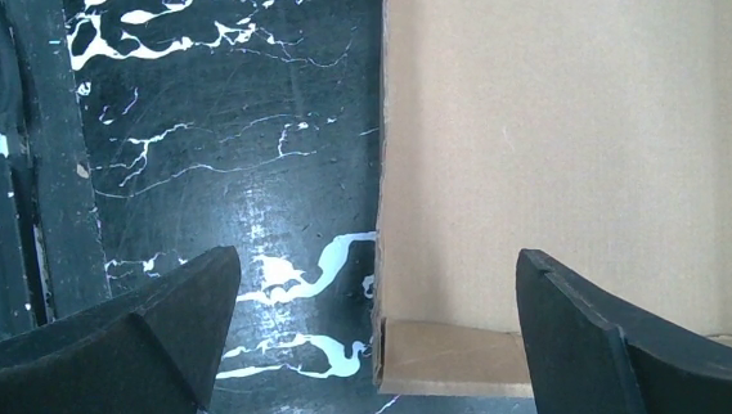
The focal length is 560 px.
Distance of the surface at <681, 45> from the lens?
Roughly 258 millimetres from the viewpoint.
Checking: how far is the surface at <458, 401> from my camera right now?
257 millimetres from the camera.
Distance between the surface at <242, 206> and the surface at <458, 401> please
I get 136 millimetres.
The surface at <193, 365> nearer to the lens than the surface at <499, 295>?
yes
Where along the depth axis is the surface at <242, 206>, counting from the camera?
It's 267 millimetres away.
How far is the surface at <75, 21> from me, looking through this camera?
The depth is 276 millimetres.
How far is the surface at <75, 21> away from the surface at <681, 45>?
Somewhere around 294 millimetres.
